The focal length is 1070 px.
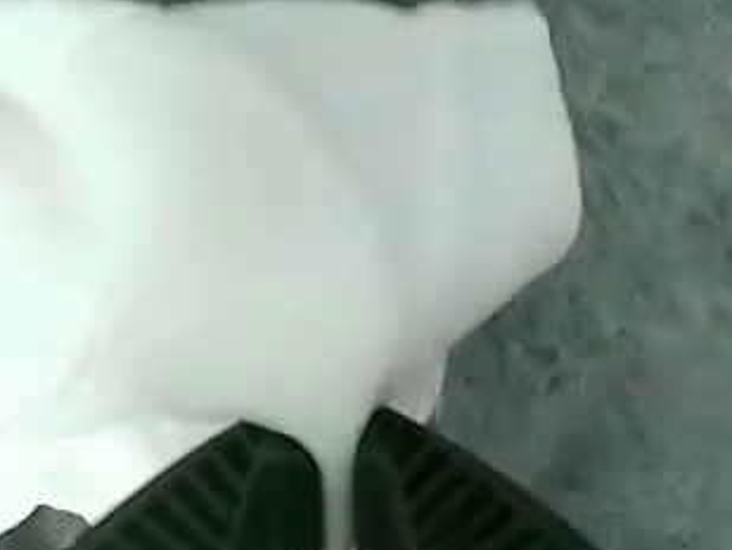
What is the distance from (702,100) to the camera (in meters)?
0.221

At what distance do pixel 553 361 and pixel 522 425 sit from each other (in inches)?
0.61

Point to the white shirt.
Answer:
(117,247)

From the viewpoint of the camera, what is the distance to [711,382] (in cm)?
22.7

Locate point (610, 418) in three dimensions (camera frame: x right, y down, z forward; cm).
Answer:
(5.2, 3.1, 22.9)

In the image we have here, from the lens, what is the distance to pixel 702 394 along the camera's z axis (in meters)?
0.227

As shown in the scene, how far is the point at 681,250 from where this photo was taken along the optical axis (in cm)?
22.5

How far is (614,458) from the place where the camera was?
0.230 m

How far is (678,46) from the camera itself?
22.1 cm

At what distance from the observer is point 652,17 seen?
221 millimetres

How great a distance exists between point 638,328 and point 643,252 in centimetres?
1.6

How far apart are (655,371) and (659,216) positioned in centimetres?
3.3

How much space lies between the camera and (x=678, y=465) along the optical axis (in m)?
0.228

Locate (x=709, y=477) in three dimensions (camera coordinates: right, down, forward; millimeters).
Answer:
(73, 43, 228)

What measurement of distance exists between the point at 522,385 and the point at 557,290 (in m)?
0.022
